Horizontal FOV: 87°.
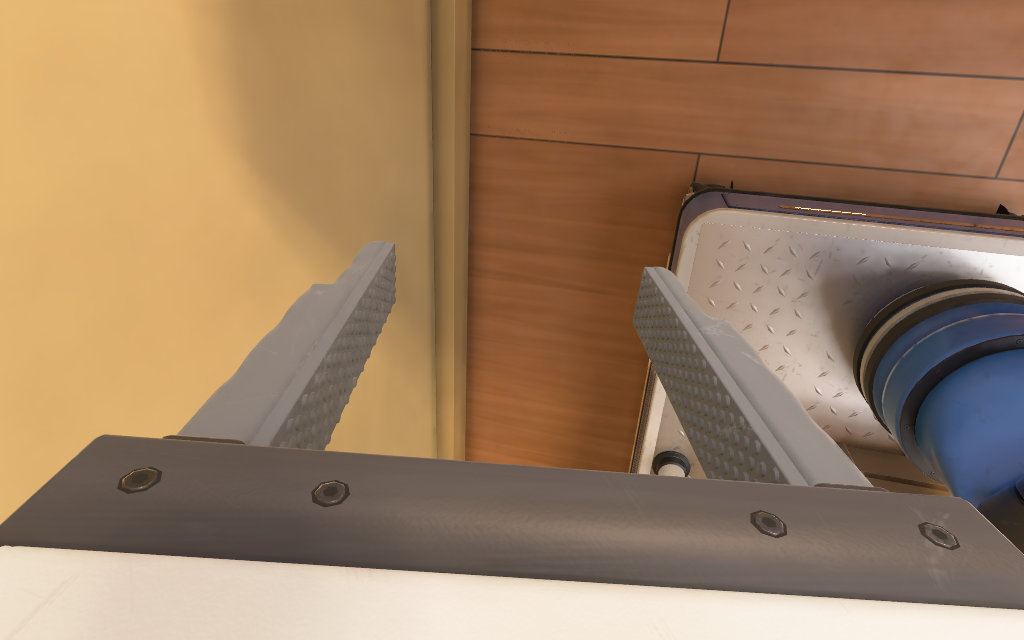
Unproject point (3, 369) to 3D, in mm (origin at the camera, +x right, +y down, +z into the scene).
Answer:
(-301, 29, 321)

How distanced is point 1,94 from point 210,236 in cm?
17.5

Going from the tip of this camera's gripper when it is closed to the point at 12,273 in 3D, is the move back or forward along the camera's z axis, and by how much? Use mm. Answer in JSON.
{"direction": "forward", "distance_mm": 110}

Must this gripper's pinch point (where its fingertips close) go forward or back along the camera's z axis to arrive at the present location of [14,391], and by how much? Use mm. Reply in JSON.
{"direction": "forward", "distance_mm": 121}

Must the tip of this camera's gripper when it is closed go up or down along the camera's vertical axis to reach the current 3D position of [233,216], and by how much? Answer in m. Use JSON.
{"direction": "up", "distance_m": 0.079}

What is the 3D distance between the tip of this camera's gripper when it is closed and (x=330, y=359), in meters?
0.096

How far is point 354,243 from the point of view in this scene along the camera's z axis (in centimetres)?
71.3

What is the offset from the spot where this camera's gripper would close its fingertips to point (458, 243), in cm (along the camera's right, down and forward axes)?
(-10.3, -13.1, 81.5)

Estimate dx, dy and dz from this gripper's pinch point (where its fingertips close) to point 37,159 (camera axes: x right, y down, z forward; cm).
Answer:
(-28.4, -8.2, 11.5)

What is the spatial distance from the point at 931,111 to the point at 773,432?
981mm

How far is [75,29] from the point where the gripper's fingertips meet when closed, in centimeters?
34.0

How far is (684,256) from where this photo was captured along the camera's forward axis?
28.84 inches

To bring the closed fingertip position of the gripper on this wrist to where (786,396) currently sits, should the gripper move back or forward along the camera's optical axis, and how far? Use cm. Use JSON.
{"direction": "back", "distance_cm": 8.2}

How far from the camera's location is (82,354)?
1.206 feet

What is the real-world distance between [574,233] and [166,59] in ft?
2.409

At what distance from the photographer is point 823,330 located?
731 millimetres

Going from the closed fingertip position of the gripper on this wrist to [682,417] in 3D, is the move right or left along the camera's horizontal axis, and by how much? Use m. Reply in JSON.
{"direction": "right", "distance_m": 0.046}

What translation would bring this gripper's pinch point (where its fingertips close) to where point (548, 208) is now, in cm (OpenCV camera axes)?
(6.7, -19.6, 81.4)

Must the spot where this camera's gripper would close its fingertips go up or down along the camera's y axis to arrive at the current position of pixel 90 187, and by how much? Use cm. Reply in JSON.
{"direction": "up", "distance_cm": 7.3}

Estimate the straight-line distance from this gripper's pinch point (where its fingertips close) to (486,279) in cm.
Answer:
91.0
